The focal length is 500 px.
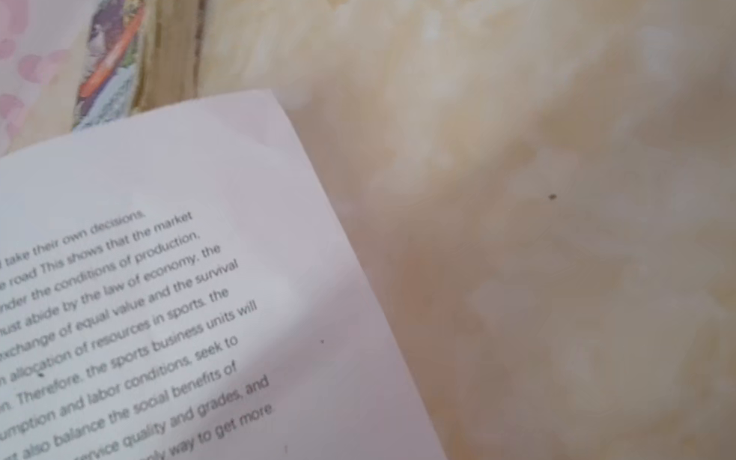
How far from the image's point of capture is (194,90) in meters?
0.304

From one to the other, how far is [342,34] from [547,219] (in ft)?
0.434

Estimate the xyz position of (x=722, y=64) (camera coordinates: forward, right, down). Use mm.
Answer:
(153, 94, -40)

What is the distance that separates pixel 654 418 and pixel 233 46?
0.860 ft

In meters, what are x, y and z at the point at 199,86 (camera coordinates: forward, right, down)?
(0.305, -0.103, -0.080)

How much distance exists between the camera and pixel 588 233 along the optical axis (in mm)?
158

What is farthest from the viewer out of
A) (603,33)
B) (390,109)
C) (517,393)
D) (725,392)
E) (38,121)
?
(38,121)

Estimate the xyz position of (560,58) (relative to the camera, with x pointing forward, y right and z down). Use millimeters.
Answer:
(180, 61, -51)

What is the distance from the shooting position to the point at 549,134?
17.4cm

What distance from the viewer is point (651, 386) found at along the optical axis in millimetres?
137

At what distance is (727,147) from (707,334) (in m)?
0.046

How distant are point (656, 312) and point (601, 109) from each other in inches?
2.36

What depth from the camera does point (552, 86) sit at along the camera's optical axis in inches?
7.01

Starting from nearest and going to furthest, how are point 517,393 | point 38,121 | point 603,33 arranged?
point 517,393 < point 603,33 < point 38,121

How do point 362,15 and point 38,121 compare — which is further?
point 38,121

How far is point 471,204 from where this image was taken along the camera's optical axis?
18.1cm

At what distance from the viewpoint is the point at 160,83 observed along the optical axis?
11.08 inches

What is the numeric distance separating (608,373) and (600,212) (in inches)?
1.72

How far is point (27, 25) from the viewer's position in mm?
467

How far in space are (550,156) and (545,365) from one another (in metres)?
0.062

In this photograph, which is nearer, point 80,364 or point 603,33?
point 80,364

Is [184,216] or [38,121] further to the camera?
[38,121]

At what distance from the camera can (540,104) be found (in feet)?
0.586
